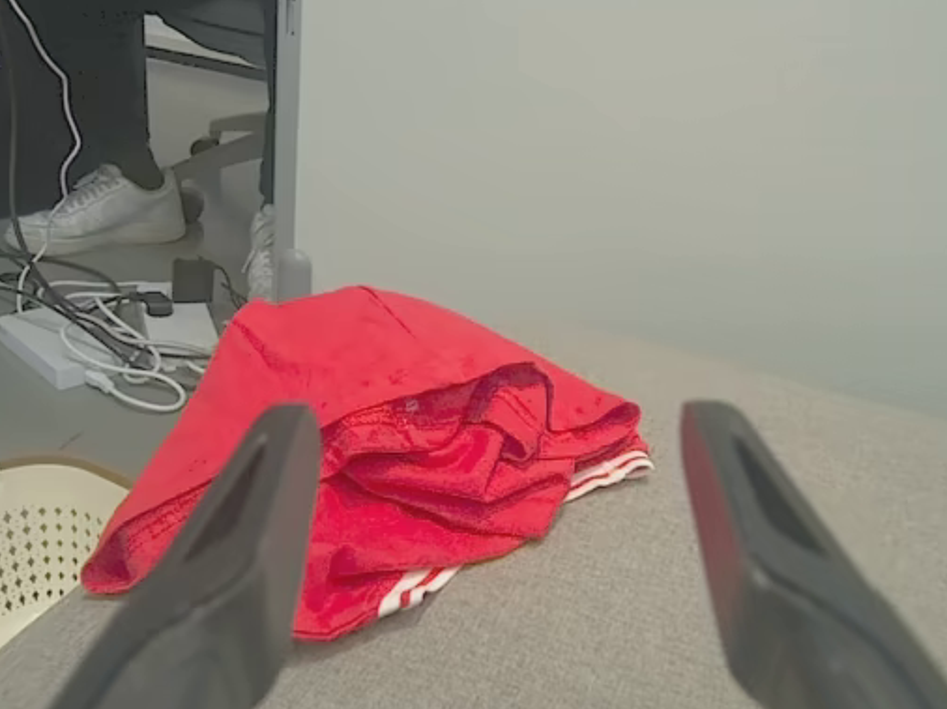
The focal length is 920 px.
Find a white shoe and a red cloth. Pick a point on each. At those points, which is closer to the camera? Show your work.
White shoe: at (115, 214), depth ≈ 156.7 cm
Red cloth: at (472, 433), depth ≈ 38.4 cm
Compare the depths: 38.4 < 156.7
Answer: red cloth
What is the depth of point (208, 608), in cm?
7.5
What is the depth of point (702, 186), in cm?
82.8
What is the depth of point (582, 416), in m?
0.425
